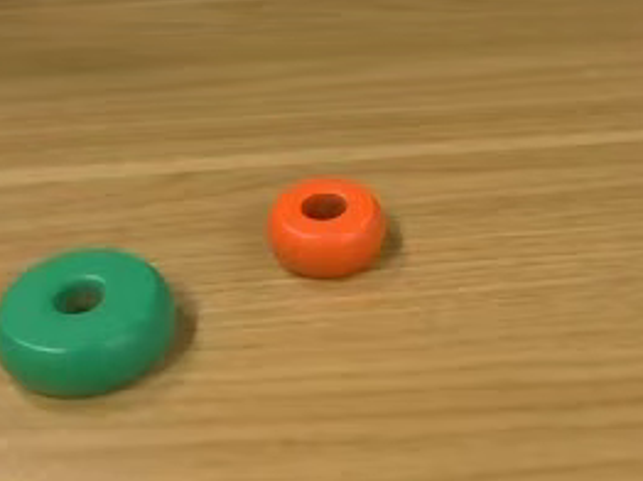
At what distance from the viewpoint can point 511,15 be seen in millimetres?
523

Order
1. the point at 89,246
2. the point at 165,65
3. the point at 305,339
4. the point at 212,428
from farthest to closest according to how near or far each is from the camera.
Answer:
1. the point at 165,65
2. the point at 89,246
3. the point at 305,339
4. the point at 212,428

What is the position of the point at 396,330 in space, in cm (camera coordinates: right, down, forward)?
(2.6, 3.1, 32.8)

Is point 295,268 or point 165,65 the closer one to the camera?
point 295,268

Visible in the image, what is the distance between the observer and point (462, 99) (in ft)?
1.484

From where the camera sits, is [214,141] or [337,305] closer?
[337,305]

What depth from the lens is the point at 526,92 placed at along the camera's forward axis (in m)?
0.456

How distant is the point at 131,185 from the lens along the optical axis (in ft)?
1.339

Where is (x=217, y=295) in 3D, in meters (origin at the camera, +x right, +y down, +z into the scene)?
(-0.037, 0.020, 0.348)

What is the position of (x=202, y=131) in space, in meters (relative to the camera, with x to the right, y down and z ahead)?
(-0.053, -0.050, 0.439)

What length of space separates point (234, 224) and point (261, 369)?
0.082m

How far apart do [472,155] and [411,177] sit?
32 millimetres

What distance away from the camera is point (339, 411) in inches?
11.84

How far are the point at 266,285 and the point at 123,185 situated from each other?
9.3 centimetres

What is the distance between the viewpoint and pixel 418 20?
20.53 inches

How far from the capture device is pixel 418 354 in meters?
0.319

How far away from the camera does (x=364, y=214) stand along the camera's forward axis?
35.0 cm

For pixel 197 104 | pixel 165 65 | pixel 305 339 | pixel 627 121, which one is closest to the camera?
pixel 305 339

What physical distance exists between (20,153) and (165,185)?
0.074 metres

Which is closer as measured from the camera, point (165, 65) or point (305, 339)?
point (305, 339)

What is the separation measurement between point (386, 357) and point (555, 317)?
2.46 inches

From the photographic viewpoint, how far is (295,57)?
0.494 m

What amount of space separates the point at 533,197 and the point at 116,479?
199mm
